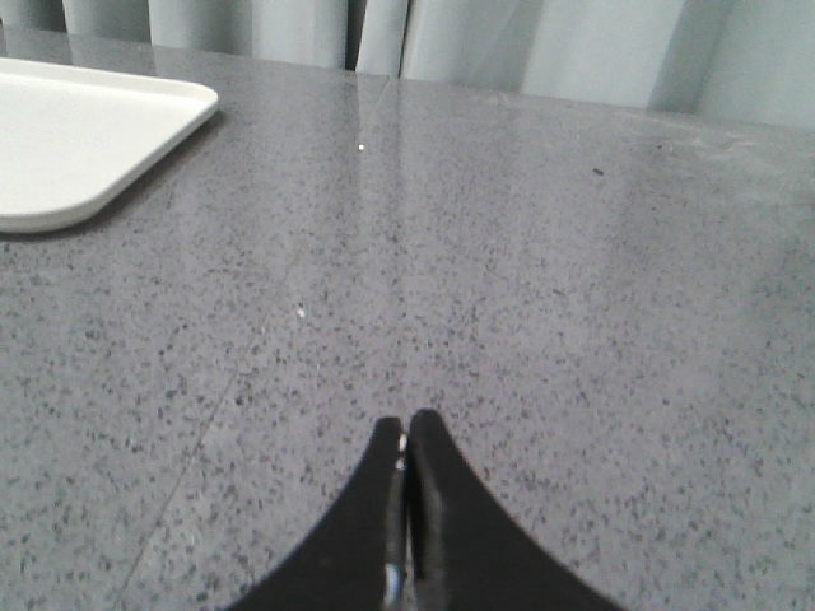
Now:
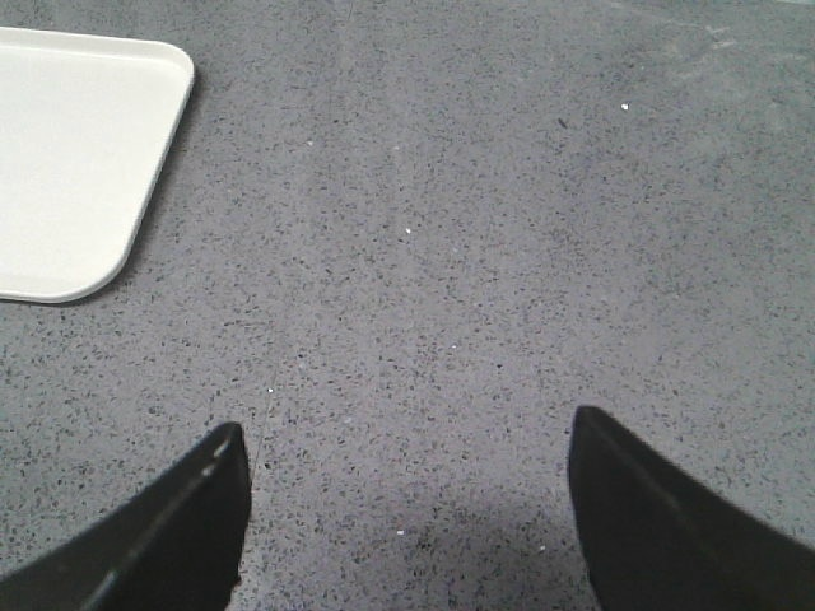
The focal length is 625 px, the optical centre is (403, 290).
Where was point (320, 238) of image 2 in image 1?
[335, 220]
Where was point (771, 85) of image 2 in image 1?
[806, 169]
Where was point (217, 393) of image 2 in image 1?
[183, 326]
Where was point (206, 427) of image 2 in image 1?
[160, 355]
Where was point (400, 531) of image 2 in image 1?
hidden
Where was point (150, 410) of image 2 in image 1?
[87, 334]
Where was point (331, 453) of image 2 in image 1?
[333, 396]
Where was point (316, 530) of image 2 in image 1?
[301, 479]
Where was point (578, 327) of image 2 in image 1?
[655, 310]
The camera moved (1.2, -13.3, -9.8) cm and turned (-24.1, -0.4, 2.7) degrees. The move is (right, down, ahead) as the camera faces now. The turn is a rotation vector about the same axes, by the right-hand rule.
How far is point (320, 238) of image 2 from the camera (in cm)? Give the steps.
In image 1: (335, 220)
Lens distortion: small
Without the rotation = (335, 220) rotated by (24.1, 0.4, -2.7) degrees = (319, -74)
Disparity in y = -74 - 238 = -312 px
Pixels from centre = -74 - 290 = -364 px
Depth = (focal length · move down - pixels from centre · move ahead) / disparity = (625 · (-13.3) - (-364) · (-9.8)) / (-312) = (-8312.5 - 3567.2) / (-312) = -11879.7 / (-312) = 38.1 cm
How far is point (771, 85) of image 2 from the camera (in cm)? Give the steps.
In image 1: (806, 169)
Lens distortion: small
Without the rotation = (806, 169) rotated by (24.1, 0.4, -2.7) degrees = (883, -176)
Disparity in y = -176 - 85 = -261 px
Pixels from centre = -176 - 290 = -466 px
Depth = (focal length · move down - pixels from centre · move ahead) / disparity = (625 · (-13.3) - (-466) · (-9.8)) / (-261) = (-8312.5 - 4566.8) / (-261) = -12879.3 / (-261) = 49.3 cm
